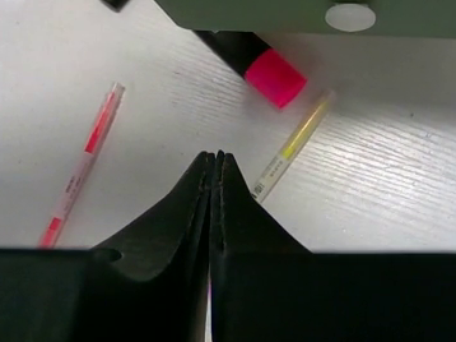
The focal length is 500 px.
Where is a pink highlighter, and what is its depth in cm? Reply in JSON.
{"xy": [246, 54], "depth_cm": 32.7}
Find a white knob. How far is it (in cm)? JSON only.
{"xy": [345, 18], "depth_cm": 21.6}
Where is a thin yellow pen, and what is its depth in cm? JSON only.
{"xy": [271, 172], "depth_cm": 31.6}
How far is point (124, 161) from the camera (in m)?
0.344
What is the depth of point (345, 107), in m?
0.320
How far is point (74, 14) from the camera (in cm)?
38.2
